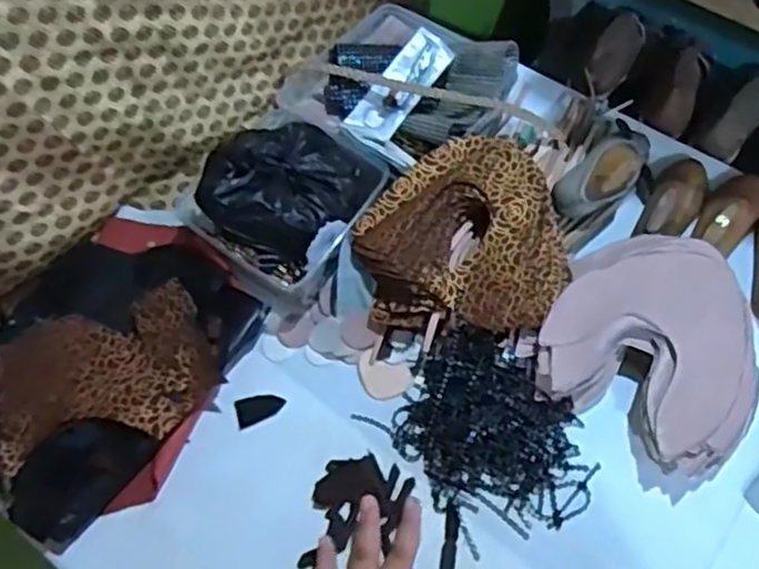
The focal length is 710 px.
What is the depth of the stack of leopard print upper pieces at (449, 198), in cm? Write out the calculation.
Edge pixels: (351, 247), (564, 247)
True size ≈ 19.9 cm
Apparent size = 564 − 351 = 213 px
Distance = focal length × true size ÷ apparent size = 710 × 19.9 ÷ 213 = 66.3 cm
